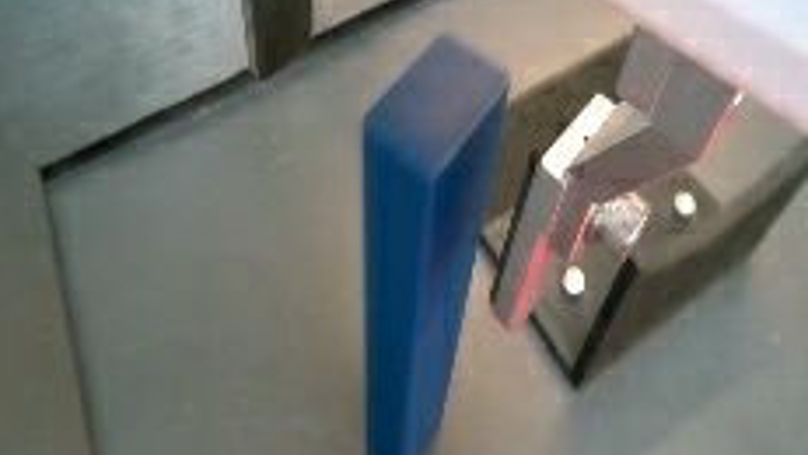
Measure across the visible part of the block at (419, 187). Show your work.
Actual span ≈ 13.6 cm
Edge pixels: (367, 443), (451, 38)
Apparent span = √((451 - 367)² + (443 - 38)²) = 414 px
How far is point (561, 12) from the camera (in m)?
0.377
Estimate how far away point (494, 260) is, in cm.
28.5
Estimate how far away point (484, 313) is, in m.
0.275
